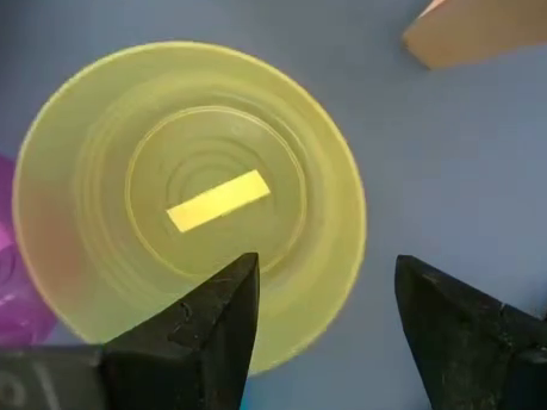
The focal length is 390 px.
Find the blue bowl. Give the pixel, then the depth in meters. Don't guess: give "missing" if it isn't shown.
missing
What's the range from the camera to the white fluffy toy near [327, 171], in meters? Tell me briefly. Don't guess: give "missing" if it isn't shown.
missing
In the actual world, the spot at pixel [533, 244] is how far from the spot at pixel [352, 100], in meters? Tell me briefly.
About 0.114 m apart.
Of the spot at pixel [440, 329] and the yellow bowl near [187, 203], which is a longer way from the camera? Tell me briefly. Don't guess: give "missing" if it isn't shown.
The yellow bowl near [187, 203] is the more distant one.
